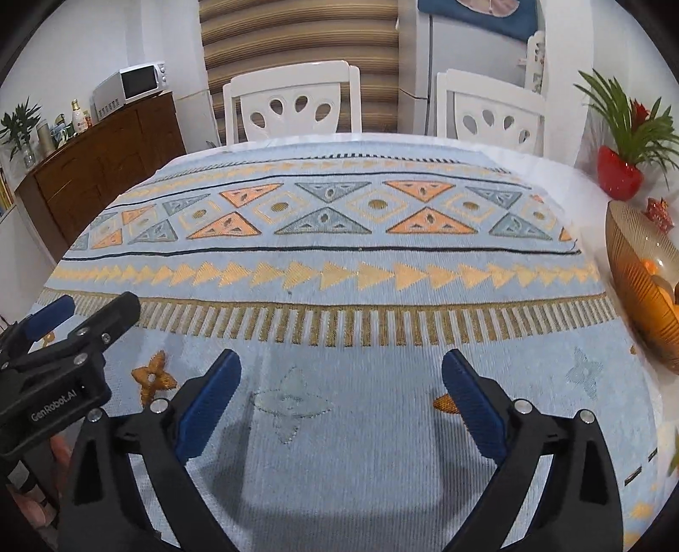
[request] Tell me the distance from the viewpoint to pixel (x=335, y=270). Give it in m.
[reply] Approximately 0.196 metres
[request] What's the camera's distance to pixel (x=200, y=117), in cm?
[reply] Approximately 142.1 centimetres
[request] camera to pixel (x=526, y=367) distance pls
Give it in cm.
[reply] Approximately 13.0 centimetres
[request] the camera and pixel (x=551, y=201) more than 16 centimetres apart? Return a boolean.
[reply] True
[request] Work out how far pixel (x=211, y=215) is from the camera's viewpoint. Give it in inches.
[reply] Approximately 10.3 inches
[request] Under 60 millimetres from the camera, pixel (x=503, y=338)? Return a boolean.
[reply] False
